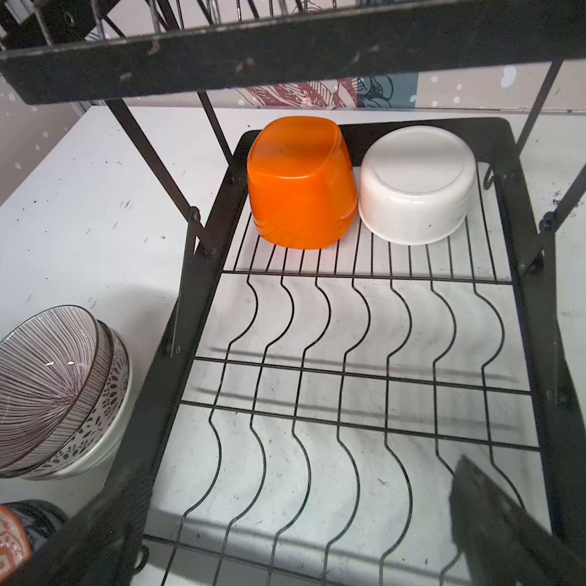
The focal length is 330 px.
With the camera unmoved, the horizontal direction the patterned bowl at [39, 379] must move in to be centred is right.
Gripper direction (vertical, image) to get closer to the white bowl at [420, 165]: up.
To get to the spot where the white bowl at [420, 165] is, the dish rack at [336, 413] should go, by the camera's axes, 8.0 cm right, 19.5 cm up and 3.9 cm forward.
